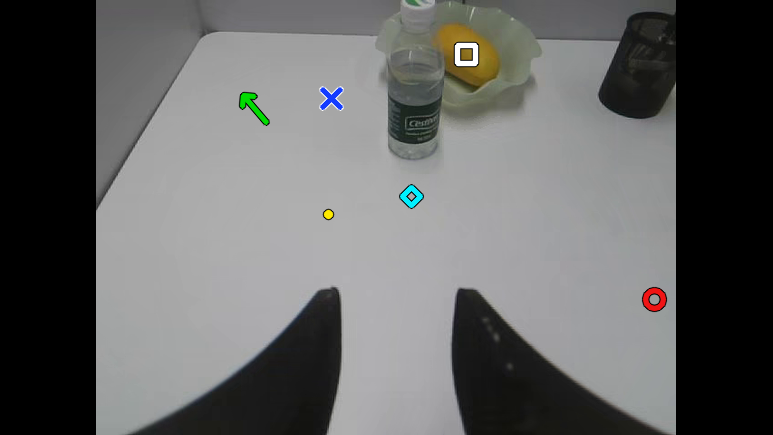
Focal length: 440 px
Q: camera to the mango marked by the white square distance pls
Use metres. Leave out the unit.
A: 0.579
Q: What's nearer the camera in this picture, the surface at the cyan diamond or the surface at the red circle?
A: surface at the red circle
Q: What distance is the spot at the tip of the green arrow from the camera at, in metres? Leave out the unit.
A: 0.589
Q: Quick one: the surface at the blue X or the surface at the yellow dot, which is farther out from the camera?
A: surface at the blue X
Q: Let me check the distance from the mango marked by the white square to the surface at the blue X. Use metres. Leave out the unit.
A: 0.185
